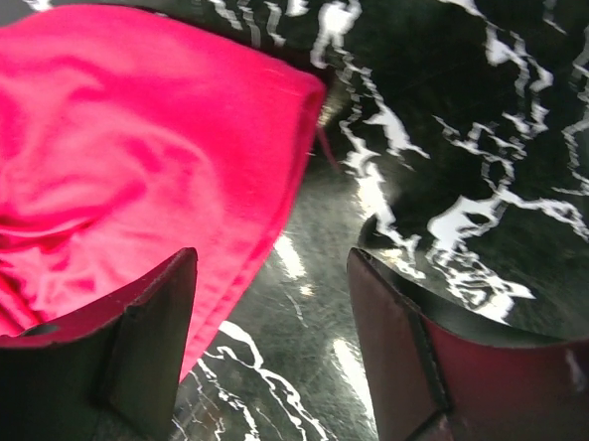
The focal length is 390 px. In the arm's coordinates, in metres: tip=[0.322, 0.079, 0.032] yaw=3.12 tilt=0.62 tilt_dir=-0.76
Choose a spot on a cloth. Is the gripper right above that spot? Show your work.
Cloth: pixel (124, 136)
Where the gripper would land: (296, 231)
Error right in the image ≈ -0.082 m
Error up in the image ≈ 0.034 m
Image right, in the arm's axes = (cos(yaw), sin(yaw)) = (cos(3.12), sin(3.12)) = (-1.000, 0.022)
Image up, in the arm's axes = (-sin(yaw), cos(yaw)) = (-0.022, -1.000)
Move = error right · image right + error up · image up = -0.082 · (-1.000, 0.022) + 0.034 · (-0.022, -1.000) = (0.081, -0.036) m
New position = tip + move = (0.322, 0.079) + (0.081, -0.036) = (0.403, 0.043) m
Distance to move = √(0.081² + (-0.036)²) = 0.089 m
Lined up (within 0.02 m)? 0.089 ≥ 0.02, so no
